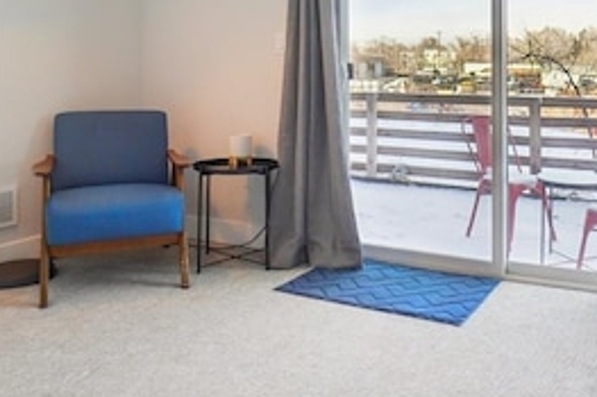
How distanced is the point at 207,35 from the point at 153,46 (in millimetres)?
432

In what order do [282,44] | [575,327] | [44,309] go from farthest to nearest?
[282,44] > [44,309] > [575,327]

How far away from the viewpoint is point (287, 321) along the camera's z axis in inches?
111

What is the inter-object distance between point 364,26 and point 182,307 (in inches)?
67.0

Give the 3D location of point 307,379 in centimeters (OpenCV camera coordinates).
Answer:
(4, 59, 228)

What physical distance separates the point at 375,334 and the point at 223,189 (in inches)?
65.6

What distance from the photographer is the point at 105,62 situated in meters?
3.99

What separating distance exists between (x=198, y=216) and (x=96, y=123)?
2.51 feet

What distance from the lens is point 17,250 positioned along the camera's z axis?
12.2ft

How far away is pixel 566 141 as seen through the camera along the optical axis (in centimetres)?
297

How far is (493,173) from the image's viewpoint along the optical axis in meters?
3.14

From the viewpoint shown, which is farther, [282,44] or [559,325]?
[282,44]

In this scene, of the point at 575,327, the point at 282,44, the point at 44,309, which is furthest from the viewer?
the point at 282,44

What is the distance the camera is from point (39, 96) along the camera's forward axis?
3.71 metres

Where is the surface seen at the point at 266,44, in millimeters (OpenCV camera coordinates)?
(-170, -889, 3671)

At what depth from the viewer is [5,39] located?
3.50 metres

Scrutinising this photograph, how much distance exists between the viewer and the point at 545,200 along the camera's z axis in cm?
311

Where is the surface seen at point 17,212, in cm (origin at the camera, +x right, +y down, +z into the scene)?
(-146, 4, 369)

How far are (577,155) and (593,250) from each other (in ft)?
1.52

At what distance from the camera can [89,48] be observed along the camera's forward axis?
12.8 feet

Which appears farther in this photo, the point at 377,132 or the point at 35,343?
the point at 377,132

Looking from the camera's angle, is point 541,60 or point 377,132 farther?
point 377,132

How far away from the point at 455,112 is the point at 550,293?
0.98 metres
